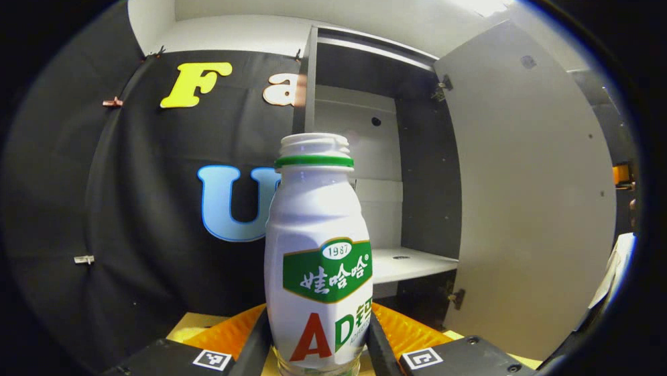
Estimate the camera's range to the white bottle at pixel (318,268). About 7.7 cm.
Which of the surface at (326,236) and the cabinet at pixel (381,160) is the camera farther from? The cabinet at pixel (381,160).
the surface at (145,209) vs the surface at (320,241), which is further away The surface at (145,209).
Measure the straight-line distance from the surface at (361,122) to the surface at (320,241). About 29.3 cm.
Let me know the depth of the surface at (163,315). About 32.4 cm.
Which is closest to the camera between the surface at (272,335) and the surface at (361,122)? The surface at (272,335).
